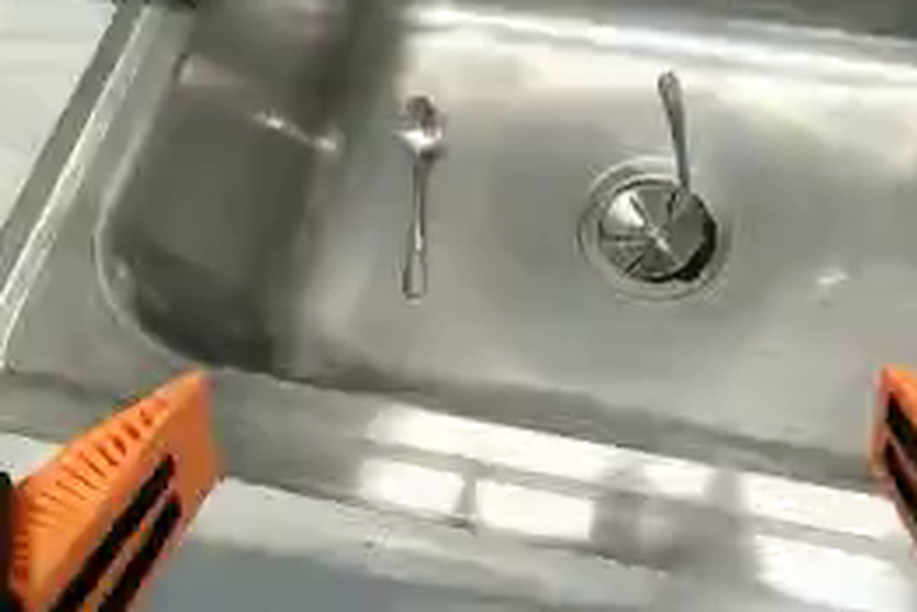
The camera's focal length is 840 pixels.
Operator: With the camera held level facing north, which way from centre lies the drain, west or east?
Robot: East
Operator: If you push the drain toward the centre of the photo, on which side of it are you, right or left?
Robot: Right
